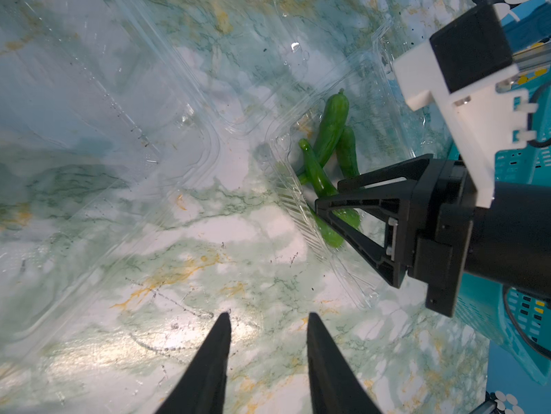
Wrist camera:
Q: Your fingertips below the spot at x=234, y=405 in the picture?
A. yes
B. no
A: B
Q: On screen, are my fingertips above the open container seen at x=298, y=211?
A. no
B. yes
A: A
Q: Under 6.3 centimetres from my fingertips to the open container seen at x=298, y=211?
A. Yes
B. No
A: B
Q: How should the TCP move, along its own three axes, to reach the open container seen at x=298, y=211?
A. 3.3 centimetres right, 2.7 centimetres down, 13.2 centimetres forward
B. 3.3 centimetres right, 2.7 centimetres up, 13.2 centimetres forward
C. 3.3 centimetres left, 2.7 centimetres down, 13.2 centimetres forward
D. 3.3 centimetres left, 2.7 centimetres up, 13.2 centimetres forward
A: A
